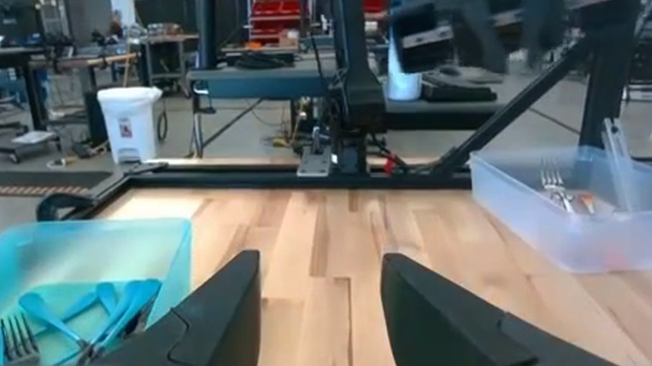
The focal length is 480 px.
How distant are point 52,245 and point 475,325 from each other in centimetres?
49.1

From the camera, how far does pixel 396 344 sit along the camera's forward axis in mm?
97

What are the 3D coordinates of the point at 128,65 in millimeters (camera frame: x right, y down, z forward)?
(-2067, -1231, 4781)

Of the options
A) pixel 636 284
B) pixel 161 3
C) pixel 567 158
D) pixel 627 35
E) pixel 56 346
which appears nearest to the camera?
pixel 56 346

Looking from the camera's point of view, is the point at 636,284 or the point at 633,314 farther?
the point at 636,284

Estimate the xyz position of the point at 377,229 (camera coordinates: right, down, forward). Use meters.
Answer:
(0.063, 0.058, 0.607)

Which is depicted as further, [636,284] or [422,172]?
[422,172]

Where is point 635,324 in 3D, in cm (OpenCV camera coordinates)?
(25.7, 11.9, 42.0)

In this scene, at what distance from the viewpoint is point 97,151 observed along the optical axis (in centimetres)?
425.7

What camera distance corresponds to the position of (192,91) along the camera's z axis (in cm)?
119.3

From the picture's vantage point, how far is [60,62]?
421.4cm

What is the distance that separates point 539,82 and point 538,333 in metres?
0.692

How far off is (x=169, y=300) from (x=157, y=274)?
0.416ft

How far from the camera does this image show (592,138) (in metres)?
0.723

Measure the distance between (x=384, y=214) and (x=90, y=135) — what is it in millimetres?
4414

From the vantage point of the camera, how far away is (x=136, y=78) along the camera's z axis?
5.057 metres

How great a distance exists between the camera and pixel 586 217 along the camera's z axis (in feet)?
1.575

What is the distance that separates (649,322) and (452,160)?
376mm

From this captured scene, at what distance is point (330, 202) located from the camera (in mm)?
699

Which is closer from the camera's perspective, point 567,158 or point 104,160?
point 567,158

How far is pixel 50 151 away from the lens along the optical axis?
428.0 cm

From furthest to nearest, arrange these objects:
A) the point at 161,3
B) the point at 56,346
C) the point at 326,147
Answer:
the point at 161,3 > the point at 326,147 > the point at 56,346

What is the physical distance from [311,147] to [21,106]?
4872 millimetres
